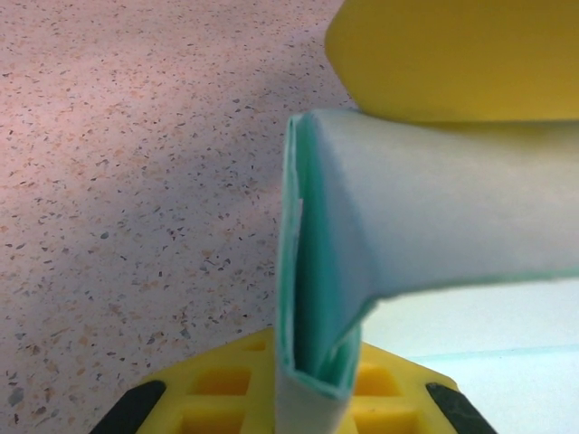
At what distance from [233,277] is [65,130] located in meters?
0.124

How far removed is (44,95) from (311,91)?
156 millimetres

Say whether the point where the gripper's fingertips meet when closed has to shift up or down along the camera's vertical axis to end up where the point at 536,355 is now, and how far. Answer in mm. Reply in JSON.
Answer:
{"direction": "down", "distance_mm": 19}

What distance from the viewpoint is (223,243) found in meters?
0.154

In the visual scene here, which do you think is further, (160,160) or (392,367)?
(160,160)

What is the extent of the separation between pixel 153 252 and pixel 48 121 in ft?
0.341

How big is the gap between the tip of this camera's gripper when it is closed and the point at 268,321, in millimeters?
44

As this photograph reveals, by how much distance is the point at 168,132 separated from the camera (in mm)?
190

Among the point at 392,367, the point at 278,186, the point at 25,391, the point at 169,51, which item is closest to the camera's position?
the point at 392,367

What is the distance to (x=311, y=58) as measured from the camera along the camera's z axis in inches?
9.84

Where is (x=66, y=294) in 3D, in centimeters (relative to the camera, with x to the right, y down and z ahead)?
(-8.5, 3.0, 13.3)

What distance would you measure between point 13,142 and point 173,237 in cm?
10.2

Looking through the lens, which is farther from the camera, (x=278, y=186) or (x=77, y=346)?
(x=278, y=186)

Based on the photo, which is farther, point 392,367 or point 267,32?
point 267,32

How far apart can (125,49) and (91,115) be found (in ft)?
0.226

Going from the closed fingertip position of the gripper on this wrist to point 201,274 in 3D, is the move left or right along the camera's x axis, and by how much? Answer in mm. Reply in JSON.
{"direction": "left", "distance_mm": 37}

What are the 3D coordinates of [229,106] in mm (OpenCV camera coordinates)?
(-36, -65, 209)

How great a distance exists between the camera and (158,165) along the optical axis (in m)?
0.176

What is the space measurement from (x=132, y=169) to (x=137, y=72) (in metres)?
0.083

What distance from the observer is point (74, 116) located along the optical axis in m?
0.190

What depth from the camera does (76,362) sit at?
0.120m

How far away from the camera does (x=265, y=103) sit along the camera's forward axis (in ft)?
0.702

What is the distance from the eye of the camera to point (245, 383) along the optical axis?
0.070 meters

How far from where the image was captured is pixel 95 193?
16.2cm

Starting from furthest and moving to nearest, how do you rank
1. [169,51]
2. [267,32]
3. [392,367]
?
[267,32]
[169,51]
[392,367]

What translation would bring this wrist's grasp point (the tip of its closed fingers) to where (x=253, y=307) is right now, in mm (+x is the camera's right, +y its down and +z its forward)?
(-15, 2, 45)

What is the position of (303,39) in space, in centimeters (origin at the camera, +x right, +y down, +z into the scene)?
(1.1, -13.4, 26.4)
